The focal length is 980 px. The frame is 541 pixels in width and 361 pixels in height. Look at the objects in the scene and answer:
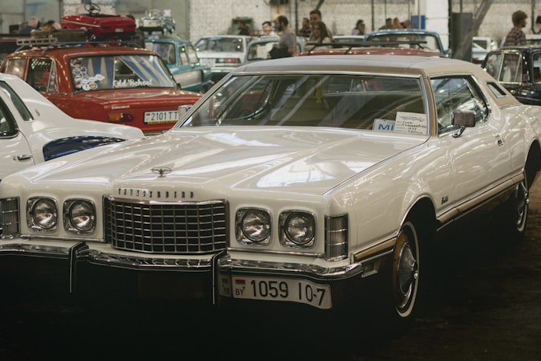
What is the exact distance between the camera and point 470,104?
625cm

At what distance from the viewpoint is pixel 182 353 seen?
4.45 m

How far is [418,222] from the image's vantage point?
195 inches

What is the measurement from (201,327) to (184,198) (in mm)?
888

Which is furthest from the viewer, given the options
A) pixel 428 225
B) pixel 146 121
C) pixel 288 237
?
pixel 146 121

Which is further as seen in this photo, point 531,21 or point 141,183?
point 531,21

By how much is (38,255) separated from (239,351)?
3.33ft

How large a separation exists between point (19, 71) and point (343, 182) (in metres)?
7.14

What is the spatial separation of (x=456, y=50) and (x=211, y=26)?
17.6 m

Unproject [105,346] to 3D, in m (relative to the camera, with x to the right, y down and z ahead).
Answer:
(-0.77, 0.77, 4.59)

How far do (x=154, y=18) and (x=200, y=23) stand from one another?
11.8 metres

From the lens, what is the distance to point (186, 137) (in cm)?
550

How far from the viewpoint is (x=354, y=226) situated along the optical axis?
163 inches

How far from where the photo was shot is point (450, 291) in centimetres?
555

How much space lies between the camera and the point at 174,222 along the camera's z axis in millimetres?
4267

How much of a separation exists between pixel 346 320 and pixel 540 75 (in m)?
8.25

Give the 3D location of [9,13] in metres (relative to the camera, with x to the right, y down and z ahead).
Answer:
(-9.39, -5.99, 35.35)

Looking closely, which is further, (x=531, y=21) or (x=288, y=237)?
(x=531, y=21)

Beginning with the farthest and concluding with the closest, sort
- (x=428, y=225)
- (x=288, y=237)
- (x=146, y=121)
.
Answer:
1. (x=146, y=121)
2. (x=428, y=225)
3. (x=288, y=237)

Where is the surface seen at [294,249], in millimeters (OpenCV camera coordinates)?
(102, 294, 4156)

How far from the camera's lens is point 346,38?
1998 cm

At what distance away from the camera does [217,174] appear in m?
4.40

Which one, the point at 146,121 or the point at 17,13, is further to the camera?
the point at 17,13
